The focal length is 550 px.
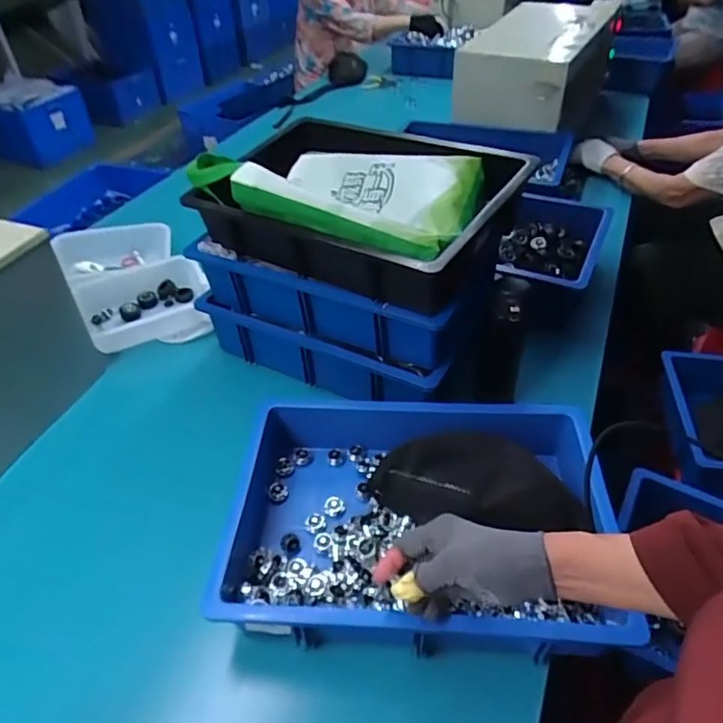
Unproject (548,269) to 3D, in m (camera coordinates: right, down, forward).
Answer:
(0.351, -0.173, 1.024)

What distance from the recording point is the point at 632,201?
1251mm

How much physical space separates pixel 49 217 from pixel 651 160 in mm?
1812

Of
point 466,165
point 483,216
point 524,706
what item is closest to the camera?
point 524,706

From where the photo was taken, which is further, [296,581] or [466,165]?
[466,165]

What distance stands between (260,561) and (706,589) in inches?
18.04

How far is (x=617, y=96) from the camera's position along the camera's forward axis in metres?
1.898

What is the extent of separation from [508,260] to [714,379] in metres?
0.497

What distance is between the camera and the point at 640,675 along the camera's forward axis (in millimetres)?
698

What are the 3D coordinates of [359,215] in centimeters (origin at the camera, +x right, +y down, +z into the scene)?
(-0.2, -17.6, 66.1)

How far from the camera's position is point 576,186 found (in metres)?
1.410

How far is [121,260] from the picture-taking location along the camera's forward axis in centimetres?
115.9

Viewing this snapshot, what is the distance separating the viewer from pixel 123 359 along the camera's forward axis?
0.961 m

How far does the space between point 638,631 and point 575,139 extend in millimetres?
1285

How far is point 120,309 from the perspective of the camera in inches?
40.57

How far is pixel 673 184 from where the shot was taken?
4.058 feet

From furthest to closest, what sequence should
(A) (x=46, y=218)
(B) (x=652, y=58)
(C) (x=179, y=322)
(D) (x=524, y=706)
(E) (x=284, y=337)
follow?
(B) (x=652, y=58), (A) (x=46, y=218), (C) (x=179, y=322), (E) (x=284, y=337), (D) (x=524, y=706)

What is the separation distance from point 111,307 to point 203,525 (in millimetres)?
461

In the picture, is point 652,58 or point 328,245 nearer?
point 328,245

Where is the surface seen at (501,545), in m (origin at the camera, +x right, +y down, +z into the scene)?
(0.125, 0.164, 0.485)

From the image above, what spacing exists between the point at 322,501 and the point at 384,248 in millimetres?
347

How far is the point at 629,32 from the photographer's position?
2047 mm

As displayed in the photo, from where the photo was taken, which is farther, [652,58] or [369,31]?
[652,58]
